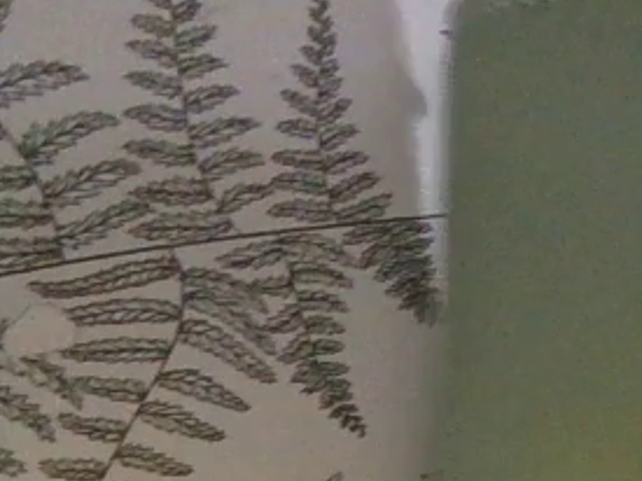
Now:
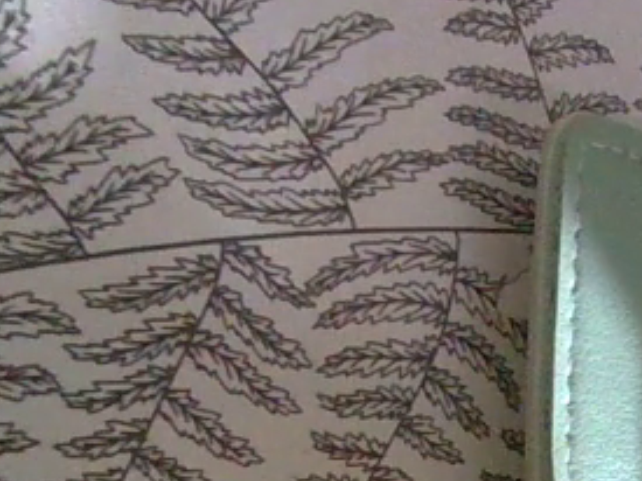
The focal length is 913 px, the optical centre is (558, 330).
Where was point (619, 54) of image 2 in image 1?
[94, 69]
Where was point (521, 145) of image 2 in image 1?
out of view
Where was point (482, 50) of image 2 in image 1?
out of view
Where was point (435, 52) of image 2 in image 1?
out of view
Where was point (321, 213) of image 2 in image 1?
out of view
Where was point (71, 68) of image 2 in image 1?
out of view
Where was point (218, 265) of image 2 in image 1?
out of view
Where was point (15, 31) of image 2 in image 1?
out of view
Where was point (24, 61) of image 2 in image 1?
out of view
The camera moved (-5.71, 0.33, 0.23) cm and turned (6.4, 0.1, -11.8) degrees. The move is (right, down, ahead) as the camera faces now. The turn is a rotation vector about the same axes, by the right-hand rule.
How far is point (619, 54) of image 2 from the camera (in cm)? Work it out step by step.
Match in image 1: (94, 69)
Lens distortion: small
Without the rotation = (94, 69) rotated by (-6.4, -0.1, 11.8) degrees = (157, 90)
Disparity in x = 157 − 619 = -462 px
Pixels from centre = 157 − 558 = -401 px
Depth = (focal length × move right − pixels from centre × move ahead) / disparity = (913 × (-5.71) − (-401) × 0.23) / (-462) = (-5213.23 − (-92.23)) / (-462) = -5121 / (-462) = 11.1 cm
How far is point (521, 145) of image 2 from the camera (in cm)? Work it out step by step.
Match in image 1: out of view, so can't triangulate
Depth by eye ≈ 10.3 cm
